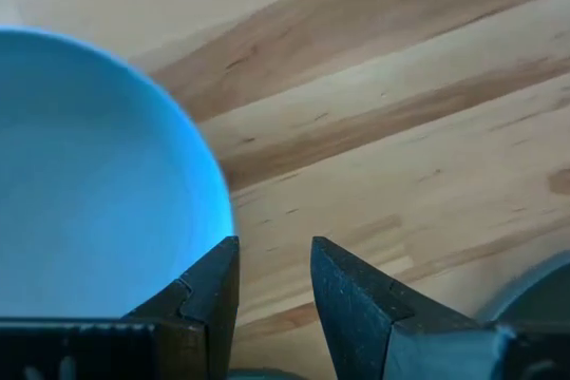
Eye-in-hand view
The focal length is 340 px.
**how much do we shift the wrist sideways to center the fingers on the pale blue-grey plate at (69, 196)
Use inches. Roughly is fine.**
Approximately 4 inches to the left.

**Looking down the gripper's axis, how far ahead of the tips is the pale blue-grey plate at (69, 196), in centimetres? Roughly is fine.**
8 centimetres.

